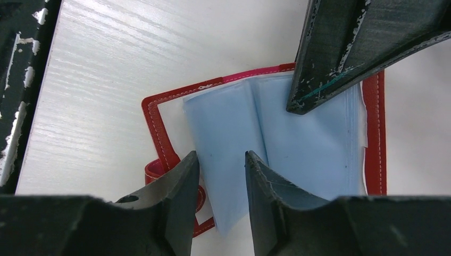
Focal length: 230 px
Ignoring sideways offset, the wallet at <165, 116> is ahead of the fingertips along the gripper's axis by 2.4 cm.
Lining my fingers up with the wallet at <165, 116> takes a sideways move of 3.8 cm to the left.
